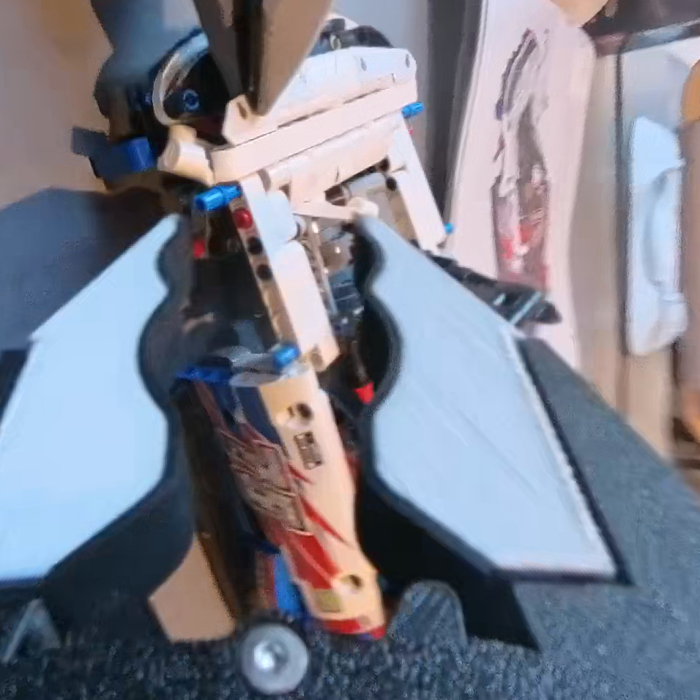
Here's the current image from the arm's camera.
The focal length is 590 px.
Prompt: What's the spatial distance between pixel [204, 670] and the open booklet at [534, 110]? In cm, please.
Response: 38.0 cm.

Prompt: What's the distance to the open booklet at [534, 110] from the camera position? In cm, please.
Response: 36.5 cm.

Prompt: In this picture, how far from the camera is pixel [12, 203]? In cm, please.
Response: 14.2 cm.

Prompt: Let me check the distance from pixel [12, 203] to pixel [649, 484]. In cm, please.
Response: 15.0 cm.

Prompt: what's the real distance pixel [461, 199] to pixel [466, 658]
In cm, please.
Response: 27.2 cm.

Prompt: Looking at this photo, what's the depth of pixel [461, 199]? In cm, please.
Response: 30.3 cm.

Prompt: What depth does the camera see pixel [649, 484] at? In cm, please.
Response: 8.0 cm.

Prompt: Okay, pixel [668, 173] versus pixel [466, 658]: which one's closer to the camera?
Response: Pixel [466, 658].

